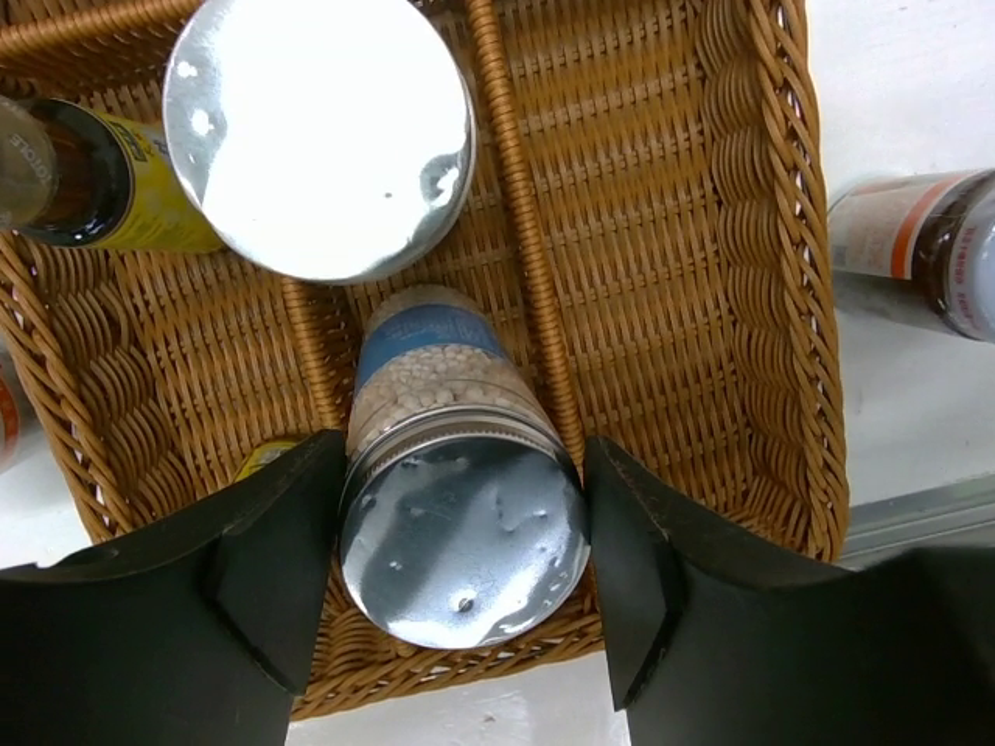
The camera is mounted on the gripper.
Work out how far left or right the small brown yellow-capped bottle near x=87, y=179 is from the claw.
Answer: Roughly 9.0 cm to the left.
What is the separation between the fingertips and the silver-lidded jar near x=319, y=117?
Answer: 7.9 cm in a straight line.
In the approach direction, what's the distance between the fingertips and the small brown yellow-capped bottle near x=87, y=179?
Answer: Approximately 4.6 cm.
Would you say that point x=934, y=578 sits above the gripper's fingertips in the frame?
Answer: No.
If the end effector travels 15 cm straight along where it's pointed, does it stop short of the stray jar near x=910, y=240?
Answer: no
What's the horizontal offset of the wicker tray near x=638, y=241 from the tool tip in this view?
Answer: Roughly 7.1 cm to the right for the wicker tray.
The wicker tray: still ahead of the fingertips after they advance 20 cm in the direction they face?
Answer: no
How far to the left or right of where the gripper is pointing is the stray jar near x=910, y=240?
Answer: For the stray jar near x=910, y=240: 15.9 cm to the right.
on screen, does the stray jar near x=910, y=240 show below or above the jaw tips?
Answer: The stray jar near x=910, y=240 appears above the jaw tips in the shot.
